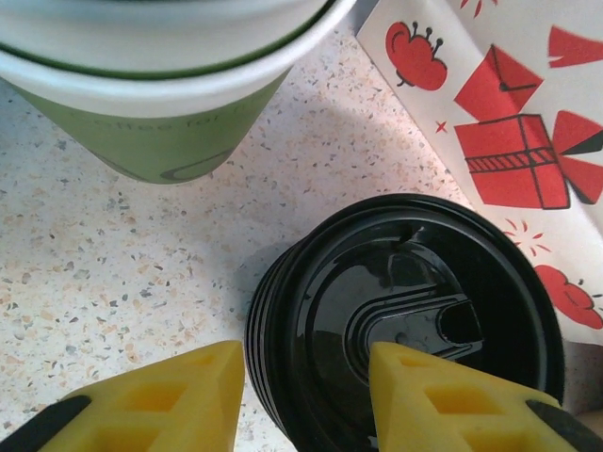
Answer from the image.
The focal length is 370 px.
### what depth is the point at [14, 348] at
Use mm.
132 mm

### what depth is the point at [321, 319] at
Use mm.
114 mm

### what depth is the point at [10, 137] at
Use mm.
142 mm

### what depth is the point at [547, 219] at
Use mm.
170 mm

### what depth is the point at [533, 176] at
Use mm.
162 mm

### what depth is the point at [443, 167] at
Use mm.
202 mm

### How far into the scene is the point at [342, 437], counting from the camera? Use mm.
103 mm

